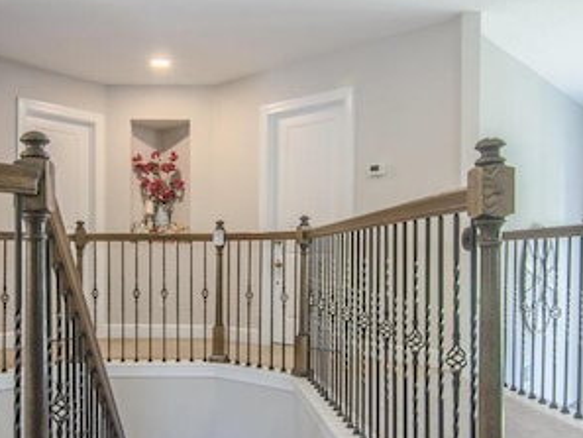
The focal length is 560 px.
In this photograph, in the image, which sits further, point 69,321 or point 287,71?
point 287,71

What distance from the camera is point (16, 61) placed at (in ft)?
14.1

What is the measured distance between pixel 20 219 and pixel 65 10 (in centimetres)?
278

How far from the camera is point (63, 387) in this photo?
5.38 feet

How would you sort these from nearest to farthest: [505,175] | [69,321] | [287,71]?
[505,175], [69,321], [287,71]

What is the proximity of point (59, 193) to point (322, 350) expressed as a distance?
2849 millimetres

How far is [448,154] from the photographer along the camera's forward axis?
3.99 m

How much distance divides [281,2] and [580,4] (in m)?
1.85

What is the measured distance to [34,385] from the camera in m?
1.15

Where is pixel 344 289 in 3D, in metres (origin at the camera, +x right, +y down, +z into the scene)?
(0.23, 0.34, 2.68)

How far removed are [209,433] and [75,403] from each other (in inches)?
85.1

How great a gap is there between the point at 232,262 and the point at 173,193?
85 centimetres

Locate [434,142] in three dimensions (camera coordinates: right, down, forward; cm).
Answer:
(94, -50, 405)

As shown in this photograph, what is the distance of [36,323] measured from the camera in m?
1.17

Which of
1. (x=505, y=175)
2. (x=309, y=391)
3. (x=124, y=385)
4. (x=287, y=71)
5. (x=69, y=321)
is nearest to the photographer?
(x=505, y=175)

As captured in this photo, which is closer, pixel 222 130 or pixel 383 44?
pixel 383 44

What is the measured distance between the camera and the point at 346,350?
257 cm

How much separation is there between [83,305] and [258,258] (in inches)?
131

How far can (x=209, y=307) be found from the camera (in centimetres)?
504

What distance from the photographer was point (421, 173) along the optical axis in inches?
161

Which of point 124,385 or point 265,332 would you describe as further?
point 265,332

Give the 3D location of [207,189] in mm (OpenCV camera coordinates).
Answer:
(-820, -263, 5188)

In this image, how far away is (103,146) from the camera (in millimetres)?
4965
